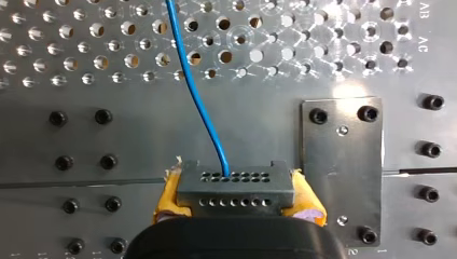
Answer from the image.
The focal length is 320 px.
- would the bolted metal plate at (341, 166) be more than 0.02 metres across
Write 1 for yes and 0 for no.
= 1
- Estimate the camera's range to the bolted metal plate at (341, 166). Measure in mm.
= 212
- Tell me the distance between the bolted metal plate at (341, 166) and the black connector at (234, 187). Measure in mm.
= 121
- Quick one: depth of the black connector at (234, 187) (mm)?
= 115
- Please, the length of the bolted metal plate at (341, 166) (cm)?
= 9.3
